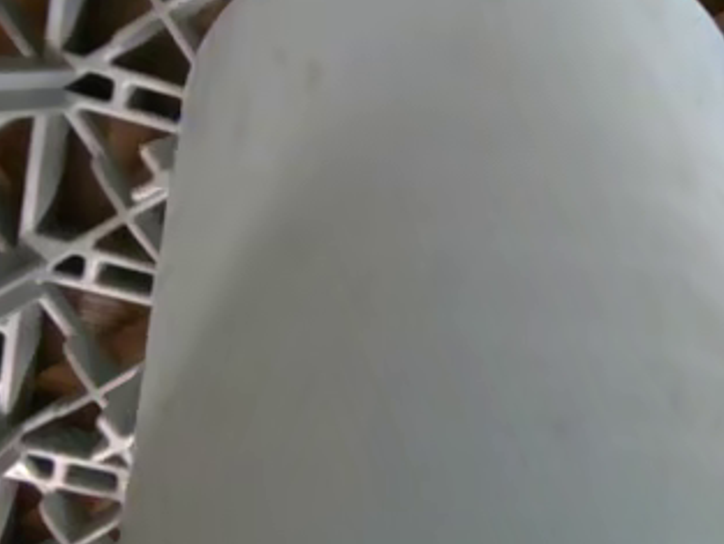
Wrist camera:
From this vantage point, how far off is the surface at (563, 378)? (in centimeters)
6.0 centimetres
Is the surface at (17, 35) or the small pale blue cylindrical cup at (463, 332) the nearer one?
the small pale blue cylindrical cup at (463, 332)
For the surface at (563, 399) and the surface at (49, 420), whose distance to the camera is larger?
the surface at (49, 420)
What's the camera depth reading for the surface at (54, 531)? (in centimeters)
23.7 centimetres
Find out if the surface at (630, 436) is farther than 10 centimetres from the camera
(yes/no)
no
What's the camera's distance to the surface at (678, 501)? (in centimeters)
5.8 centimetres
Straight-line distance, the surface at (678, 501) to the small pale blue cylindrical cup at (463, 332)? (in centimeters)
2.3 centimetres
